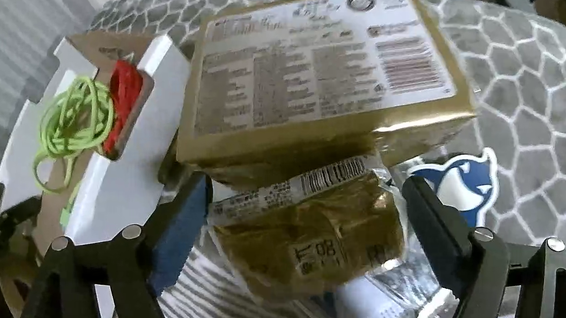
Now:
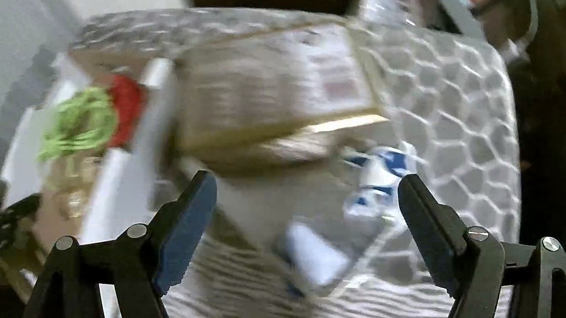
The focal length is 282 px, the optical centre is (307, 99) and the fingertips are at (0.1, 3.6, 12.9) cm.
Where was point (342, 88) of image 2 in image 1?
[413, 70]
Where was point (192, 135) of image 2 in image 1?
[197, 136]
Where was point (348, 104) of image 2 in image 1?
[422, 93]
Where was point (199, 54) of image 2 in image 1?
[212, 27]
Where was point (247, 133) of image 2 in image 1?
[273, 132]
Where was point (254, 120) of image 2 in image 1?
[281, 114]
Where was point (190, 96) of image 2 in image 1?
[198, 83]
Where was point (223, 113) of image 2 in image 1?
[237, 105]
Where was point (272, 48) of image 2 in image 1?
[309, 14]
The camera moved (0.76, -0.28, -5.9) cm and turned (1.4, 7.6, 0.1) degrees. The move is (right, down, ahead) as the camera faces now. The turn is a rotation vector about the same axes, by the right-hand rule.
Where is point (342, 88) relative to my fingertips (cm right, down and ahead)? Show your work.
Match in image 1: (413, 70)
Lens distortion: too large to triangulate
Depth by eye: about 18.0 cm
Right of the camera = (x - centre x) * depth / focal length = (342 - 307) * 18.0 / 282 = 2.2 cm
Down from the camera = (y - centre y) * depth / focal length = (88 - 99) * 18.0 / 282 = -0.7 cm
From the fingertips = (right, down, depth) - fingertips = (2.2, -0.7, 18.0) - (0.1, 3.6, 12.9) = (2.1, -4.3, 5.1) cm
Between the fingers? no
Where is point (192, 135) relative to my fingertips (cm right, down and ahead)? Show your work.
Match in image 1: (197, 136)
Lens distortion: small
Without the rotation = (197, 136) rotated by (-1.4, -7.6, -0.1) degrees = (151, 146)
Disparity in x = 151 - 192 = -41 px
Pixels from centre = 151 - 307 = -156 px
Depth = (focal length * move right - pixels from centre * move ahead) / disparity = (282 * 0.76 - (-156) * (-5.9)) / (-41) = (214.32 - 920.4) / (-41) = -706.08 / (-41) = 17.2 cm
Right of the camera: about -7.5 cm
Down from the camera: about 2.4 cm
From the fingertips = (right, down, depth) - fingertips = (-7.5, 2.4, 17.2) - (0.1, 3.6, 12.9) = (-7.6, -1.2, 4.3) cm
Between the fingers? no
